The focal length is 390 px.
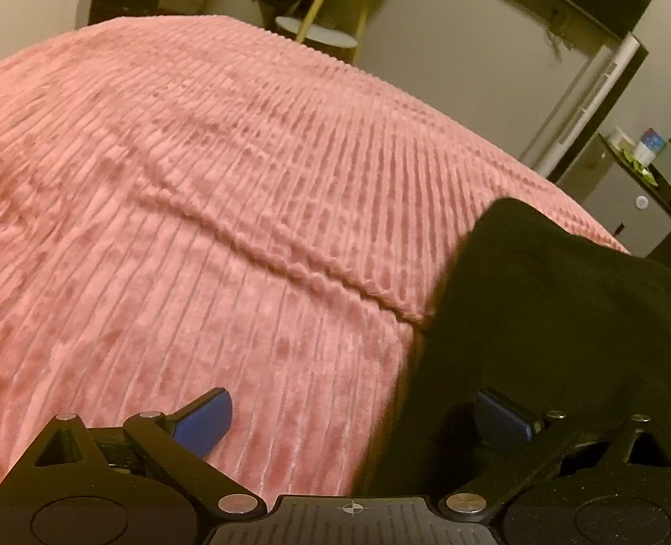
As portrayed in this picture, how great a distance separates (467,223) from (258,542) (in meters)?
0.338

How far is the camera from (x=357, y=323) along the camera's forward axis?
22.8cm

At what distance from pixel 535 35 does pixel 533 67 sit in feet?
0.520

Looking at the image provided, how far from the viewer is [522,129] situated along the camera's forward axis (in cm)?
161.1

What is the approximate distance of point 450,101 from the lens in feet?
5.532

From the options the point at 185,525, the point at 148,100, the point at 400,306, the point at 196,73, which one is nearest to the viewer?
the point at 185,525

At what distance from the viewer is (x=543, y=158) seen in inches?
57.42

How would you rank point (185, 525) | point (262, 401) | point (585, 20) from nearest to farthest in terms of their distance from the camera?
point (185, 525), point (262, 401), point (585, 20)

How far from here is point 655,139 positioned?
3.898 feet

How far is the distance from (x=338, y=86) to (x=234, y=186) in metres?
0.264

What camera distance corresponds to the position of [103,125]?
26.2 centimetres

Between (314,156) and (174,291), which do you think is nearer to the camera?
(174,291)

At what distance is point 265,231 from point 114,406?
144mm

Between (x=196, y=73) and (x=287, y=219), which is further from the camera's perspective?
(x=196, y=73)

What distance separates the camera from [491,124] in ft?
5.475

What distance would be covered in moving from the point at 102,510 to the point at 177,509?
0.014m

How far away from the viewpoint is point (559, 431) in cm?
8.0

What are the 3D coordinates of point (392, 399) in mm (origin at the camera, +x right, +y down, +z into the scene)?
(31, 69, 202)

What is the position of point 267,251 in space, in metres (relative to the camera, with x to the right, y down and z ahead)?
(-0.042, -0.013, 0.236)

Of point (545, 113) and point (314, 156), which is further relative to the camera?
point (545, 113)

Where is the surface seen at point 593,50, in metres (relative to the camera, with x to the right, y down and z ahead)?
(1.133, -1.022, 1.229)

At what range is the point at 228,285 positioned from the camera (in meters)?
0.215

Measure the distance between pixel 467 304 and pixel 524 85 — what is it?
173.2cm
